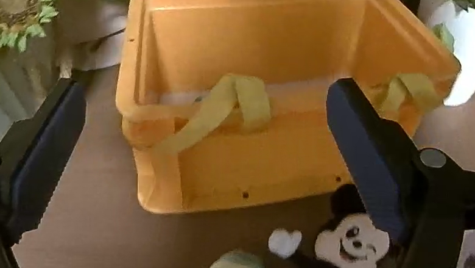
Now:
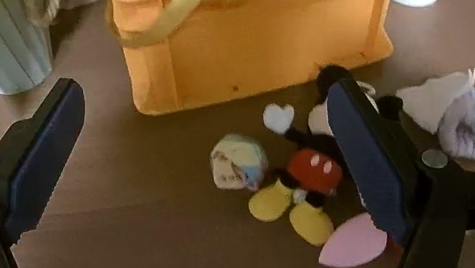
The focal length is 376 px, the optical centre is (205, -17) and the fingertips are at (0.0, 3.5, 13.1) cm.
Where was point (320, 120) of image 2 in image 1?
[327, 247]
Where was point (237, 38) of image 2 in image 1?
[254, 155]
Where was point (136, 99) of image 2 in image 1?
[140, 191]
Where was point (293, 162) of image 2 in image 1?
out of view
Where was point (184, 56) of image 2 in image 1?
[195, 166]
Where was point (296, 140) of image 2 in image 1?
[299, 264]
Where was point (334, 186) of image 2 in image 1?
out of view
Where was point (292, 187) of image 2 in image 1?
out of view
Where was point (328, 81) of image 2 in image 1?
[342, 204]
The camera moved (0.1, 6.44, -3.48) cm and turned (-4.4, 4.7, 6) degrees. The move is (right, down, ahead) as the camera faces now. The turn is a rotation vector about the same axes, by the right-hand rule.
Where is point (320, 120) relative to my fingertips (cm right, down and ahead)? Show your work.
Match in image 1: (327, 247)
Lens distortion: too large to triangulate
Depth by eye: about 28.5 cm
Right of the camera: about 9.5 cm
Down from the camera: about 11.3 cm
From the fingertips = (right, down, depth) - fingertips = (9.5, 11.3, 28.5) - (0.0, 3.5, 13.1) = (9.5, 7.8, 15.4) cm
If I closed now, would that point be between the fingertips? no
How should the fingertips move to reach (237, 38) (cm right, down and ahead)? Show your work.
Match in image 1: (254, 155)
Lens distortion: too large to triangulate
Depth by eye: about 33.0 cm
Right of the camera = (x - centre x) * depth / focal length = (237 - 205) * 33.0 / 376 = 2.8 cm
Down from the camera = (y - centre y) * depth / focal length = (38 - (-17)) * 33.0 / 376 = 4.8 cm
From the fingertips = (right, down, depth) - fingertips = (2.8, 4.8, 33.0) - (0.0, 3.5, 13.1) = (2.8, 1.3, 19.9) cm
If I closed now, would that point be between the fingertips? no
